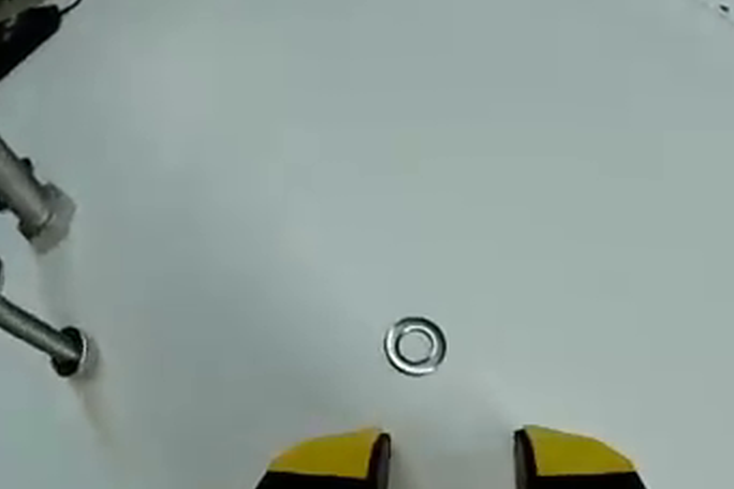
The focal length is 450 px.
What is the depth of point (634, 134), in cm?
19.3
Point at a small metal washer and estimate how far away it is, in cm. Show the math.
Location: (410, 327)
Edge pixels: (385, 346), (445, 346)
Span in pixels = 445 - 385 = 60 px
True span ~ 1.9 cm
Depth = focal length * true span / span in pixels = 450 * 1.9 / 60 = 14.2 cm
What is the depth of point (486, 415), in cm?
13.1
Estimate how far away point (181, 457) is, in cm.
11.9
